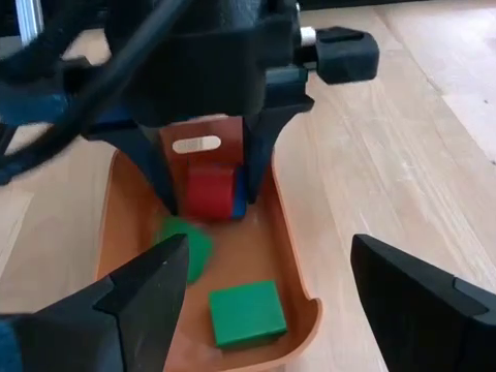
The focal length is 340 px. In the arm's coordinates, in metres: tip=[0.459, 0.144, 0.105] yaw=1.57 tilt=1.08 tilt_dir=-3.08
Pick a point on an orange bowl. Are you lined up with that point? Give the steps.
Orange bowl: at (289, 248)
Where the gripper would land if lowered straight down: (280, 329)
Gap right in the image ≈ 0.008 m
Gap up in the image ≈ 0.039 m
Image right, in the arm's axes = (cos(yaw), sin(yaw)) = (cos(1.57), sin(1.57)) = (0.001, 1.000)
Image up, in the arm's axes = (-sin(yaw), cos(yaw)) = (-1.000, 0.001)
Move = gap right * image right + gap up * image up = 0.008 * (0.001, 1.000) + 0.039 * (-1.000, 0.001) = (-0.039, 0.008) m
Goal = tip + move = (0.459, 0.144) + (-0.039, 0.008) = (0.420, 0.152) m
Length of the move = sqrt((-0.039)^2 + 0.008^2) = 0.040 m
Lined up (within 0.02 m)? 0.040 >= 0.02, so no
